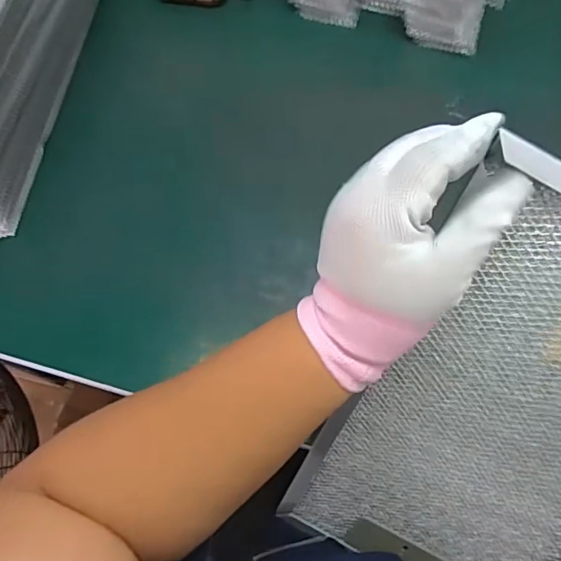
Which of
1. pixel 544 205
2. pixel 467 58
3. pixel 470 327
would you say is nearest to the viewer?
pixel 544 205

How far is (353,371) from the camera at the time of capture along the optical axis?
259 millimetres

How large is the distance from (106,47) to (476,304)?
0.482m

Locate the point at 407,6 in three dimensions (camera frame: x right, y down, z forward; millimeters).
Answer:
(137, -290, 540)

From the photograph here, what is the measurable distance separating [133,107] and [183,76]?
0.068 m

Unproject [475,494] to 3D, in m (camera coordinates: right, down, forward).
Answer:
(0.140, 0.154, 0.349)

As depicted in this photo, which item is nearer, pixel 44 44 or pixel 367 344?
pixel 367 344

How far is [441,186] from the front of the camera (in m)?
0.229

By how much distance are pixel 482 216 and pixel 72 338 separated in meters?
0.351

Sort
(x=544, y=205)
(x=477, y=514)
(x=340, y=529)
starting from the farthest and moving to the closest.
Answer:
1. (x=340, y=529)
2. (x=477, y=514)
3. (x=544, y=205)

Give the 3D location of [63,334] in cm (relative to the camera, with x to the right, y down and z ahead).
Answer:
(-18.3, 4.7, 44.2)

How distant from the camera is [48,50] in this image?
50.0cm

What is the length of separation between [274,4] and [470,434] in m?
0.512

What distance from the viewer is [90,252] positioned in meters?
0.462

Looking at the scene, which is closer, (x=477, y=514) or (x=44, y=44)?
(x=477, y=514)

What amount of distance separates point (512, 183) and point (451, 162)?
0.033 meters

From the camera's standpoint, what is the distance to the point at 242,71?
563 millimetres

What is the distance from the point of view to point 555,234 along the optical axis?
249 mm

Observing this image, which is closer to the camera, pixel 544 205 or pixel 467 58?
pixel 544 205

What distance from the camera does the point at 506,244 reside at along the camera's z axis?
0.858 ft

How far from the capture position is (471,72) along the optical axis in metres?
0.543

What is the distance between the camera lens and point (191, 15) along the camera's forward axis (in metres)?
0.587

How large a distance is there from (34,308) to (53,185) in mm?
119
